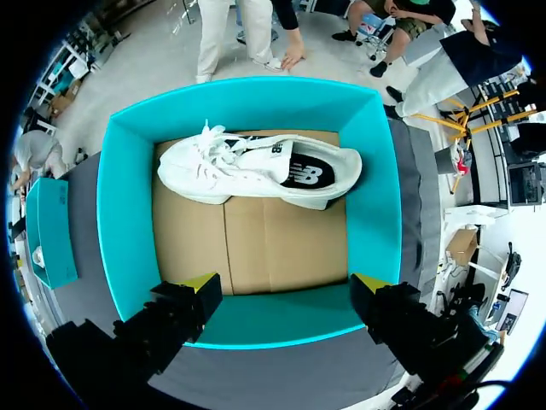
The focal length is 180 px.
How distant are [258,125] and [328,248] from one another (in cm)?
24.2

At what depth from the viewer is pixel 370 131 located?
208 millimetres

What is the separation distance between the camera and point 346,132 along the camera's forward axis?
10.76 inches

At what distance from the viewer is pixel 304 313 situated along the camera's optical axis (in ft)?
0.721

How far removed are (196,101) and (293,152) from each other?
0.511ft

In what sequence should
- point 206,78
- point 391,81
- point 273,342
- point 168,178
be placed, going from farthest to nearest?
point 391,81, point 206,78, point 168,178, point 273,342

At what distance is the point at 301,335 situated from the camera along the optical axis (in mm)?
170

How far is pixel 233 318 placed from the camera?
8.19 inches

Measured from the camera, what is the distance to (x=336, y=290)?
0.279 metres

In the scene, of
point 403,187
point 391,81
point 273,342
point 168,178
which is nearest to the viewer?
point 273,342

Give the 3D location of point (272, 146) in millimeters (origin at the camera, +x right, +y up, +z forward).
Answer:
(-16, 72, 194)

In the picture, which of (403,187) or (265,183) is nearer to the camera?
(265,183)

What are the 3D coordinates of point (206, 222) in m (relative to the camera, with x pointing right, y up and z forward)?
(-0.133, -0.020, 0.276)

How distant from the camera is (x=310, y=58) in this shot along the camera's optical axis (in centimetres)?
111.9

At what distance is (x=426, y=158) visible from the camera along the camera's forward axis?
34.9 cm

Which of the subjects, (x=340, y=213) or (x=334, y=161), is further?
(x=340, y=213)

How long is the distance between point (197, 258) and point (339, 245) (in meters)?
0.249

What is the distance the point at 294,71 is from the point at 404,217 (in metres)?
1.363

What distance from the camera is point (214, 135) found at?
192mm

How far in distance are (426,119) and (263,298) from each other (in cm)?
182.4

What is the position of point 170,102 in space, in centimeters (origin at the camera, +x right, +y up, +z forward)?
(-14.2, 13.2, 15.5)

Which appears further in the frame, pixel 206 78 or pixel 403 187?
pixel 206 78

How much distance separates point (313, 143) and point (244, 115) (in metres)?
0.111
